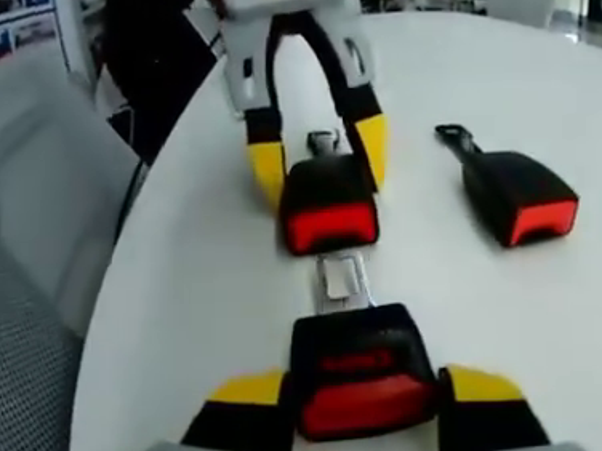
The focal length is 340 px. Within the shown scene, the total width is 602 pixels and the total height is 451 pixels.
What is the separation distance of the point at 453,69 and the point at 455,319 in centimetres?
44.3

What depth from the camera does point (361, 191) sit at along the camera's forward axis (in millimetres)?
178

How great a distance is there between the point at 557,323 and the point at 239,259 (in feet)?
0.568

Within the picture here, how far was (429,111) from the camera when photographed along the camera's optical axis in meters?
0.320

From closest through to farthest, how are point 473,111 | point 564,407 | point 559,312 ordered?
point 564,407, point 559,312, point 473,111

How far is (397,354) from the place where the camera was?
0.347ft

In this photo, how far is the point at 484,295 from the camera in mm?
143

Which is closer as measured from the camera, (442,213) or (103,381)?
(103,381)

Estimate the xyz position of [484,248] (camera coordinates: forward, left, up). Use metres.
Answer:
(0.165, -0.099, -0.013)

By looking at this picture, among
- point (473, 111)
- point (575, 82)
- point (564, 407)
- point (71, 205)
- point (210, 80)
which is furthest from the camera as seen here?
point (210, 80)

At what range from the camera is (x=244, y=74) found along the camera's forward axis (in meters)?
0.192

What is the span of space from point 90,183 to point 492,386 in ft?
1.063

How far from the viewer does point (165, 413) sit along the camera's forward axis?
125mm

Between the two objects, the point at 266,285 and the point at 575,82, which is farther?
the point at 575,82

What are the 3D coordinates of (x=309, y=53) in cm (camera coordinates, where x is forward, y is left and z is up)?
(64.4, -0.8, 35.9)

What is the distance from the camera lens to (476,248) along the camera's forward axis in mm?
167

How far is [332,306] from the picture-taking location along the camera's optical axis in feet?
0.513

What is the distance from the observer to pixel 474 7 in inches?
153.04

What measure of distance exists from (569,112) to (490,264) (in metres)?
0.293

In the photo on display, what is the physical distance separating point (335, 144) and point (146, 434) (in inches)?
9.77

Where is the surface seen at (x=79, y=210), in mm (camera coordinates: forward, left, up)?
(245, 192, 12)

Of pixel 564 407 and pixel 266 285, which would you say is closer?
pixel 564 407

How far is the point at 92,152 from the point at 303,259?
0.804 feet
